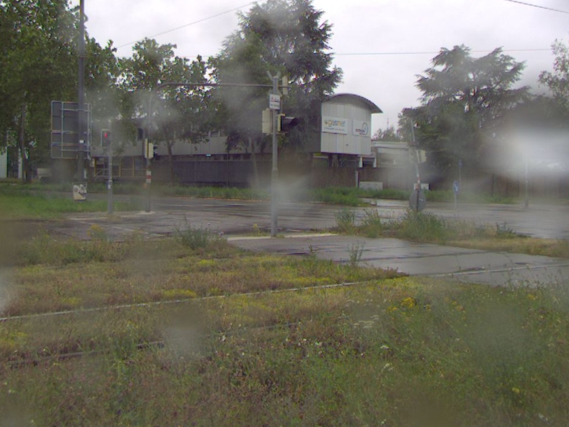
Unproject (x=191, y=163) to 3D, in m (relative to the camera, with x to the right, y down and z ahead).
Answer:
(-11.06, -5.69, 71.06)

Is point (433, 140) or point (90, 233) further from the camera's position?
point (433, 140)

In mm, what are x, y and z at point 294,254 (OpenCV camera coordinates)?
(134, 663, 10607)

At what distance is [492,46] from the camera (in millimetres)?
80027

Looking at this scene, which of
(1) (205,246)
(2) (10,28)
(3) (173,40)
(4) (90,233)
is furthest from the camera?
(3) (173,40)

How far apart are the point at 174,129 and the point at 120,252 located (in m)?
51.7

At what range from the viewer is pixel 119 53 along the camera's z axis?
2218 inches

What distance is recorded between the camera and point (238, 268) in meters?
8.54

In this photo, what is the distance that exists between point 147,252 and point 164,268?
2155 mm

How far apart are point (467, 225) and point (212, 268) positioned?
368 inches

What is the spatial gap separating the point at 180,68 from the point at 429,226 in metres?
44.6

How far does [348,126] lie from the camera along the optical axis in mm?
62819

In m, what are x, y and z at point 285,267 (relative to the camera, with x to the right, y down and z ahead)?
(-0.01, 0.76, 9.02)

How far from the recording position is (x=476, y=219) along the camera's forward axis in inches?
646

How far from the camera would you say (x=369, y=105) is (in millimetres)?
67066

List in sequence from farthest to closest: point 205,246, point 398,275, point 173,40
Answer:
point 173,40 → point 205,246 → point 398,275

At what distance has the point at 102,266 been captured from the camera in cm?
850

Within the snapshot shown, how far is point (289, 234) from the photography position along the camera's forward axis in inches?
546

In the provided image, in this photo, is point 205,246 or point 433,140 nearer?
point 205,246

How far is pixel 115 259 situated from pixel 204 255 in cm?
149

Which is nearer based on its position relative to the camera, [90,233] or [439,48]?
[90,233]

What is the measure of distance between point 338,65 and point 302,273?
51.2 metres

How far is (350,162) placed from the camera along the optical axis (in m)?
58.0
